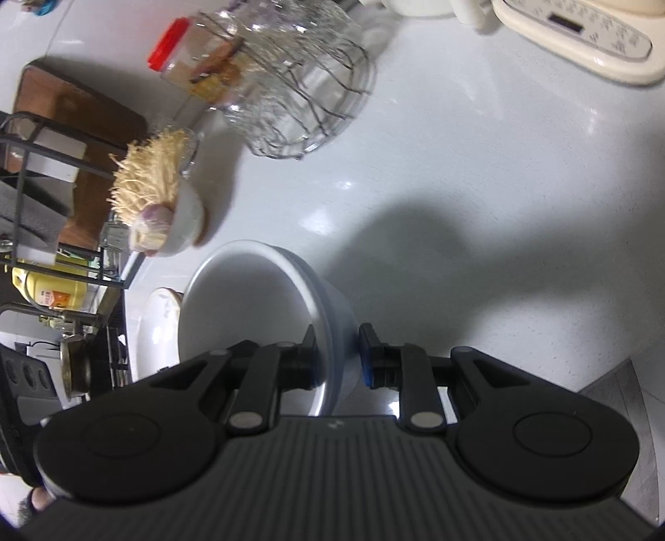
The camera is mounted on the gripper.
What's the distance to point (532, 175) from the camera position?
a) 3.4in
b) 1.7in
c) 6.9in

c)

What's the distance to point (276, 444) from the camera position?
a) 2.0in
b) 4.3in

a)

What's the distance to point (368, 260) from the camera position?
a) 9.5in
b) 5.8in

a)

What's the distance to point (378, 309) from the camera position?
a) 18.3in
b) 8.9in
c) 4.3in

b)

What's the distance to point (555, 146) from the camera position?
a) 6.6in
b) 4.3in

a)

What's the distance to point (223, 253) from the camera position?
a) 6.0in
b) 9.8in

a)

